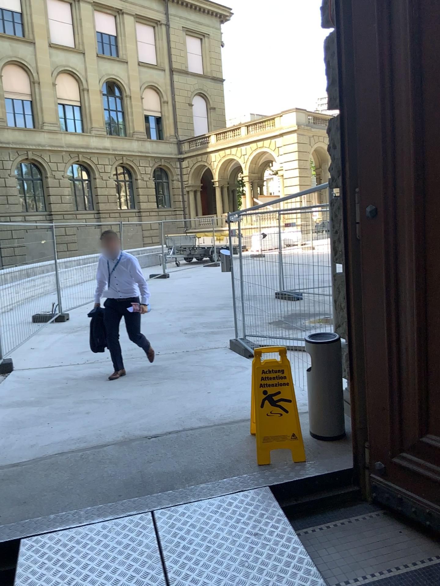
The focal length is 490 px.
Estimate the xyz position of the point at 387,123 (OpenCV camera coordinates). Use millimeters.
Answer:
(741, -718, 2146)

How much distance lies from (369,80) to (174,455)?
89.8 inches

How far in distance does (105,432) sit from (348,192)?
228 cm

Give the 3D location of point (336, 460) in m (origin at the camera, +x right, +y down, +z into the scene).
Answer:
(0.67, 0.98, 2.76)

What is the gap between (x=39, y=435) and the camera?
3455 mm

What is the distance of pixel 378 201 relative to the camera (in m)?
2.25

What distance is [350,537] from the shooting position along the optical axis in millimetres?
2305

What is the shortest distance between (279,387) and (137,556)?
120 centimetres

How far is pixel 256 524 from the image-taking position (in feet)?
7.34

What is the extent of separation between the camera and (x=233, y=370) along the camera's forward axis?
4973 mm

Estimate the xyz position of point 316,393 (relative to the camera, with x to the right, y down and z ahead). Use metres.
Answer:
(0.60, 0.66, 3.01)

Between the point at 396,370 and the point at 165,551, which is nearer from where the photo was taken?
the point at 165,551

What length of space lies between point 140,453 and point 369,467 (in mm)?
1351

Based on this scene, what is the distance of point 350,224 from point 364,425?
1.05m

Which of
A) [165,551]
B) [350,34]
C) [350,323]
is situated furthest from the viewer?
[350,323]

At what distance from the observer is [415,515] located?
2.32 m

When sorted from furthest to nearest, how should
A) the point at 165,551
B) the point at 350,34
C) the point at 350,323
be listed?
the point at 350,323 → the point at 350,34 → the point at 165,551

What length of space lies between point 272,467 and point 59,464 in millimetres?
1275

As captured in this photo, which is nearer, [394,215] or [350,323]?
[394,215]

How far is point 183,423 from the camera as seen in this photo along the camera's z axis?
11.3 feet

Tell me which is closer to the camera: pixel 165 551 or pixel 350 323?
pixel 165 551

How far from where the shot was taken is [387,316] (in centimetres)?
228

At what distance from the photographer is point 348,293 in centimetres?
249
